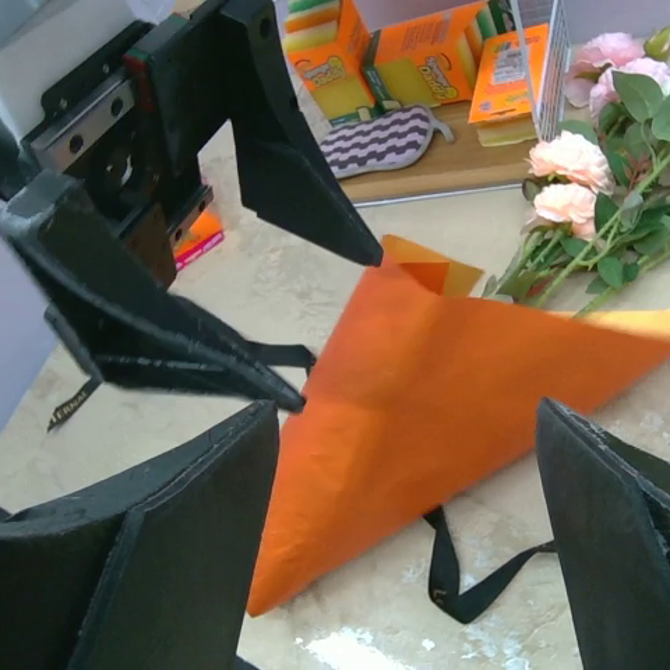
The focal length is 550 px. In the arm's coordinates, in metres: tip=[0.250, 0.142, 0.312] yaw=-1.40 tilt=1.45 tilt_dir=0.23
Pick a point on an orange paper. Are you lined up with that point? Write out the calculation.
Orange paper: pixel (429, 383)
Where the gripper would land if lowered straight down: (576, 576)
Error right in the picture ≈ -0.048 m
Error up in the picture ≈ 0.087 m
Picture right, in the arm's axes = (cos(yaw), sin(yaw)) = (cos(-1.40), sin(-1.40)) = (0.170, -0.985)
Picture up, in the arm's axes = (-sin(yaw), cos(yaw)) = (0.985, 0.170)
Move = error right * picture right + error up * picture up = -0.048 * (0.170, -0.985) + 0.087 * (0.985, 0.170) = (0.078, 0.062) m
Target = tip + move = (0.250, 0.142) + (0.078, 0.062) = (0.328, 0.204) m
Length of the move = sqrt(0.078^2 + 0.062^2) = 0.100 m
Lined up (within 0.02 m)? 0.100 >= 0.02, so no
